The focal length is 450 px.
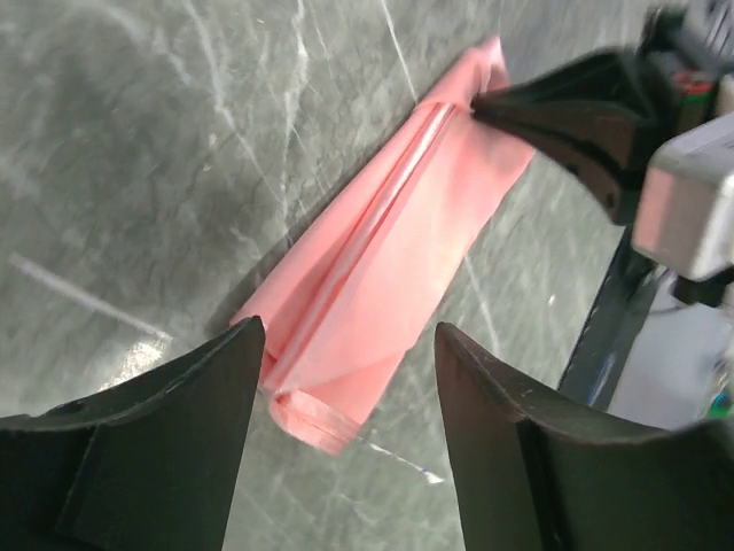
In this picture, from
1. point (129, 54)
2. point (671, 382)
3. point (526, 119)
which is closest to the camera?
point (129, 54)

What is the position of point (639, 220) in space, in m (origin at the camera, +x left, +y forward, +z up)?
(-0.093, 0.151, 0.019)

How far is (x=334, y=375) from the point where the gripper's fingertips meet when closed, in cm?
6.5

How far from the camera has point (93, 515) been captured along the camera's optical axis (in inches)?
2.49

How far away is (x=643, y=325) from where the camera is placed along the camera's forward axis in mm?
523

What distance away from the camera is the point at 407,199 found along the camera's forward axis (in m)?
0.239

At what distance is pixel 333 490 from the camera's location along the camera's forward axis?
10.10 inches

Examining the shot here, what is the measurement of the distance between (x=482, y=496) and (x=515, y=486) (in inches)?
0.90

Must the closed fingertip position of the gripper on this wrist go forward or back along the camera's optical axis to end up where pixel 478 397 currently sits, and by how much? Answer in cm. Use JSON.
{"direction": "back", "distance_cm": 5.6}

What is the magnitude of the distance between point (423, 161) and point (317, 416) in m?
0.145

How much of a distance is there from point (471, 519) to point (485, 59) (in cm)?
25.5

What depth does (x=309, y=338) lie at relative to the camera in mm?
196

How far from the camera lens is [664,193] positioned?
0.138 meters

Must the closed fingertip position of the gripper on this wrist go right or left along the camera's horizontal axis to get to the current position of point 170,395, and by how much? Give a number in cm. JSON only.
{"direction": "left", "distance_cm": 3.1}

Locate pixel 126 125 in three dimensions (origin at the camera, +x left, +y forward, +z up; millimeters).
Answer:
(89, 165, 57)

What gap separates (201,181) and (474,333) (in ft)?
0.698

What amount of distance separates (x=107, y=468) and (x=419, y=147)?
0.706ft

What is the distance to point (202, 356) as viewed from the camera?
0.107m

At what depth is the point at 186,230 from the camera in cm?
18.4

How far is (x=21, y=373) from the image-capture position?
0.156 metres

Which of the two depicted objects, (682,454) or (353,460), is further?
(353,460)

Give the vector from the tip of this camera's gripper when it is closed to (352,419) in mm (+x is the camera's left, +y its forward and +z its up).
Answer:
(0, 64, -49)

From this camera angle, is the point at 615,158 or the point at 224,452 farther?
the point at 615,158

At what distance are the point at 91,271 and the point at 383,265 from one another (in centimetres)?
12.8

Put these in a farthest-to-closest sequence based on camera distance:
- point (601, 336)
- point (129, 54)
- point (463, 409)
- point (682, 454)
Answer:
1. point (601, 336)
2. point (129, 54)
3. point (463, 409)
4. point (682, 454)

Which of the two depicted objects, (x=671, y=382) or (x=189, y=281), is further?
(x=671, y=382)

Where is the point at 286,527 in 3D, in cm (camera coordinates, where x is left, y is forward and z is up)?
(4.3, 23.9, -13.4)
